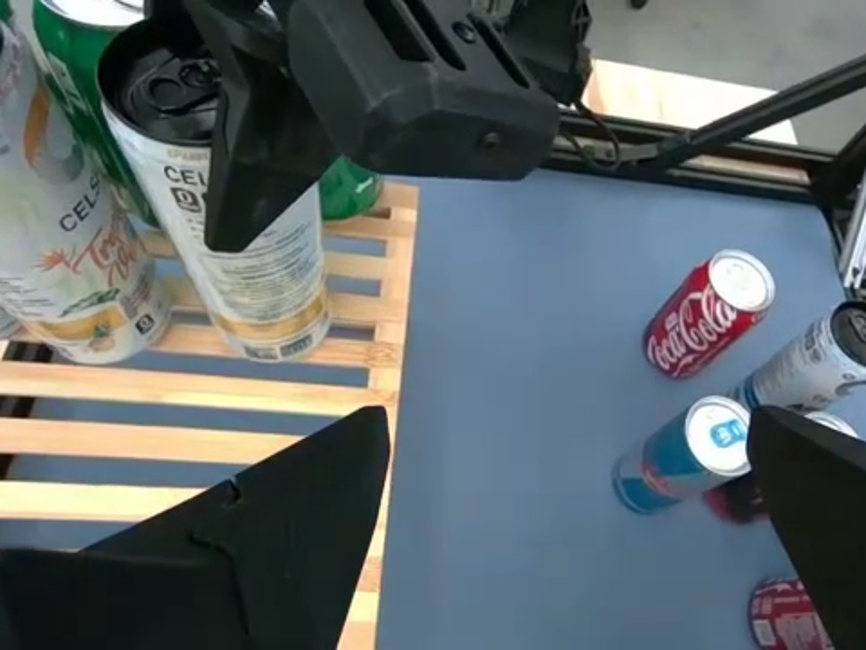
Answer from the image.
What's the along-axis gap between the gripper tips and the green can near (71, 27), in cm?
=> 15.2 cm
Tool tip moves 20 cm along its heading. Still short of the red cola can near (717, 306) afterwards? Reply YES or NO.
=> YES
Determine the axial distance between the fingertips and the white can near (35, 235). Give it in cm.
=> 9.6 cm
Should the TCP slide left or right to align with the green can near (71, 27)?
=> Left
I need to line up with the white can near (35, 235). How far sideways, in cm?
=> 17.2 cm left
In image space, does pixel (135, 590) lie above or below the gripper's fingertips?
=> Below
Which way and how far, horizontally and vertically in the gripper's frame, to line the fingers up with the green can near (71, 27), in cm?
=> 18.2 cm left and 8.9 cm up
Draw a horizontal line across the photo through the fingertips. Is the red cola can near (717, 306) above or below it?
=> Above
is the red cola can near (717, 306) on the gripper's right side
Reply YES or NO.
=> YES
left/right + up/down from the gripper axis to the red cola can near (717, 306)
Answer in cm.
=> 13.8 cm right and 7.6 cm down
